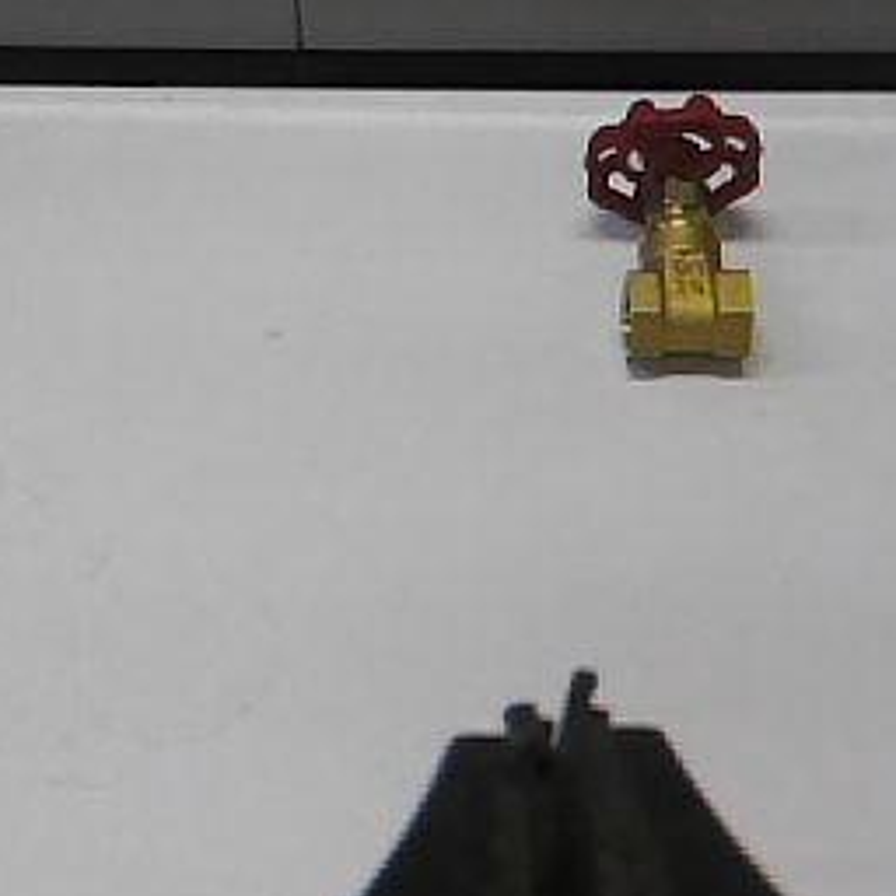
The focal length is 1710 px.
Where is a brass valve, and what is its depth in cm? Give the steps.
Position in the image: (670, 169)
Opposite edges: (667, 357), (673, 108)
Size in pixels = √((673 - 667)² + (357 - 108)²) = 249 px
Actual size ≈ 7.3 cm
Distance = focal length · actual size / size in pixels = 1710 · 7.3 / 249 = 50.1 cm
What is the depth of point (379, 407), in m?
0.461
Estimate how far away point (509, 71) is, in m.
0.564
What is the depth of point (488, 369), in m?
0.473
